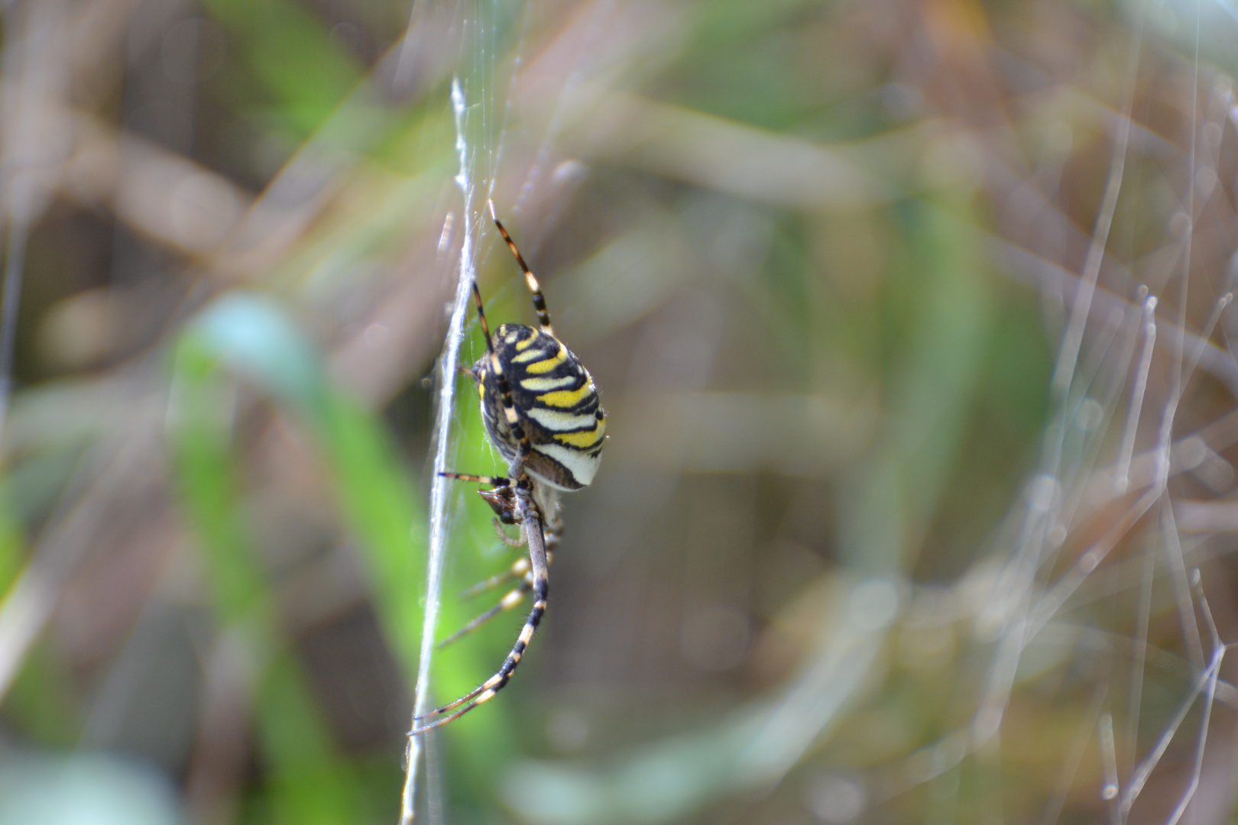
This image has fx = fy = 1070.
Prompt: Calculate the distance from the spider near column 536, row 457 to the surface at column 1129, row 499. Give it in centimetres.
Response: 5.6 centimetres

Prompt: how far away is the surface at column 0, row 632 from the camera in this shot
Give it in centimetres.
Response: 10.1 centimetres

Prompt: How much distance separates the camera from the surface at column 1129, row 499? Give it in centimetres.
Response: 9.8 centimetres

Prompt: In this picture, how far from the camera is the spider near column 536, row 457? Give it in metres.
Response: 0.081 metres

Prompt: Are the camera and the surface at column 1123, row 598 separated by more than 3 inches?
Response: yes

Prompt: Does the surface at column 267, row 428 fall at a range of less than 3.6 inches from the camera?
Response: no

